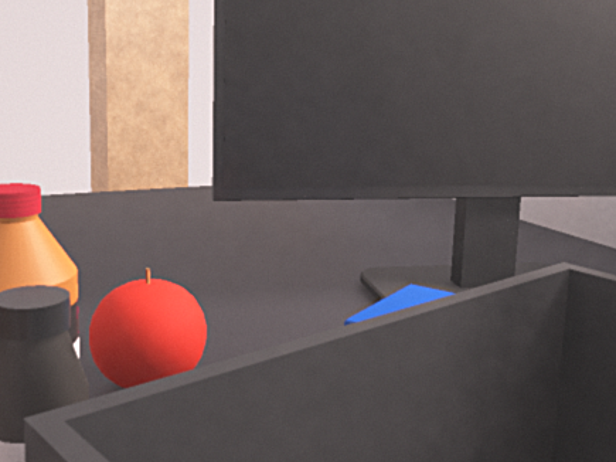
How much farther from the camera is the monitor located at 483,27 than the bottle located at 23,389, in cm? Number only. 37.4
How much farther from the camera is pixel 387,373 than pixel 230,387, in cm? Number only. 5.6
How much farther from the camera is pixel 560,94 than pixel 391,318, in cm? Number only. 37.6
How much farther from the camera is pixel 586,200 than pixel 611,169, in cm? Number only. 25.0
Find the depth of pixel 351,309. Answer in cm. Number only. 70.6
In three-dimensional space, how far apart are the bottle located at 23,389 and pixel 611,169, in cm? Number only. 60.2
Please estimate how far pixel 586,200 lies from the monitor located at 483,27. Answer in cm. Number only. 39.4
